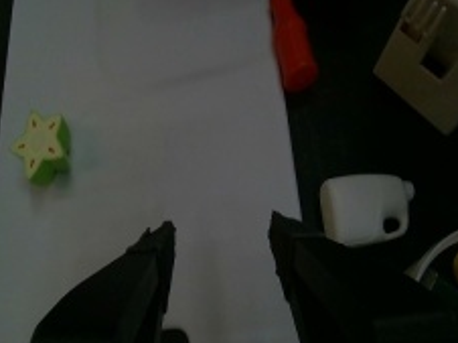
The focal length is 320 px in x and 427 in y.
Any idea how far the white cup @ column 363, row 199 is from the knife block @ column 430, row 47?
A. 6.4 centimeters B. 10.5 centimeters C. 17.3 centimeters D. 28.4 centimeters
B. 10.5 centimeters
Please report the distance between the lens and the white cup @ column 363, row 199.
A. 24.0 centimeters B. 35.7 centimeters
A. 24.0 centimeters
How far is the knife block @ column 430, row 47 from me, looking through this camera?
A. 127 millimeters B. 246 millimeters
B. 246 millimeters
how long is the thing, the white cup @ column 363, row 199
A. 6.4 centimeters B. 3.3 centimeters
A. 6.4 centimeters
